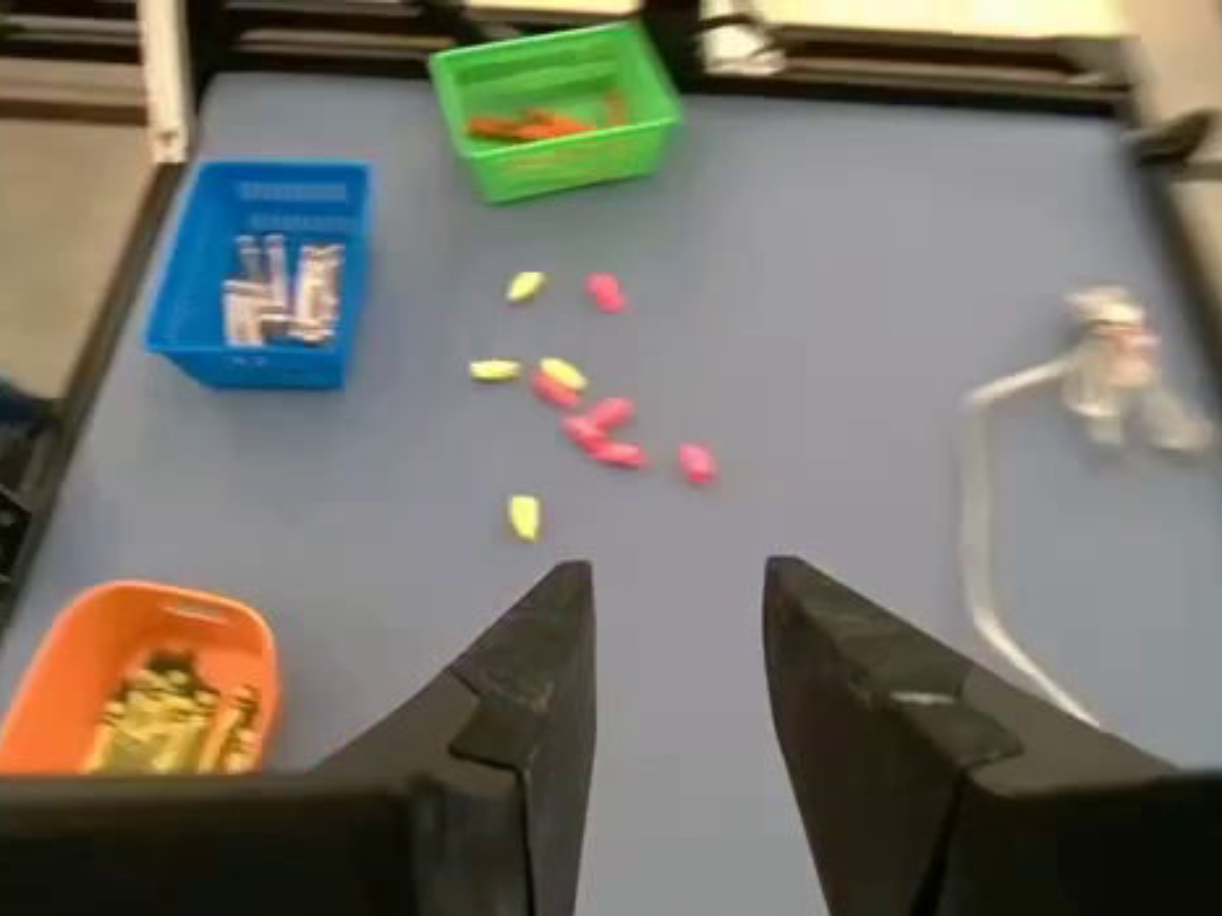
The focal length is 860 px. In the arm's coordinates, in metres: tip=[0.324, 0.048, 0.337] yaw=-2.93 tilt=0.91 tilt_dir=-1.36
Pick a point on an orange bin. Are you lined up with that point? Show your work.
Orange bin: at (134, 618)
Going straight down, the gripper lands at: (612, 890)
Gap right in the picture ≈ -0.237 m
Gap up in the picture ≈ 0.113 m
Picture right, in the arm's axes = (cos(yaw), sin(yaw)) = (cos(-2.93), sin(-2.93)) = (-0.978, -0.210)
Picture up, in the arm's axes = (-sin(yaw), cos(yaw)) = (0.210, -0.978)
Move = gap right × picture right + gap up × picture up = -0.237 × (-0.978, -0.210) + 0.113 × (0.210, -0.978) = (0.256, -0.061) m
Target = tip + move = (0.324, 0.048) + (0.256, -0.061) = (0.580, -0.013) m
Length of the move = √(0.256² + (-0.061)²) = 0.263 m
Lined up (within 0.02 m)? 0.263 ≥ 0.02, so no
